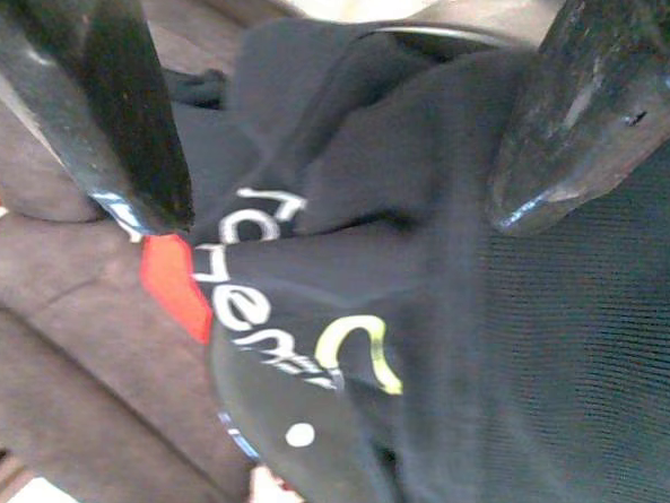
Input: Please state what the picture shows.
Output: The picture shows a black garment lying on a brown surface, with two dark gripper fingers reaching over it.
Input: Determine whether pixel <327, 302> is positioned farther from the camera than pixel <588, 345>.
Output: Yes
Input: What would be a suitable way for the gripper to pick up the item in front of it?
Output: Pinch a fold and lift gently.
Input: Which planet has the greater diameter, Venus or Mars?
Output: Venus has a greater diameter than Mars.
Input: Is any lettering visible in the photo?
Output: Yes, there is lettering.
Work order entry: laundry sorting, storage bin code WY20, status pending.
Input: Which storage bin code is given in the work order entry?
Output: WY20
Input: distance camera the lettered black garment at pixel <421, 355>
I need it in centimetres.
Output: That's 13.4 centimeters.
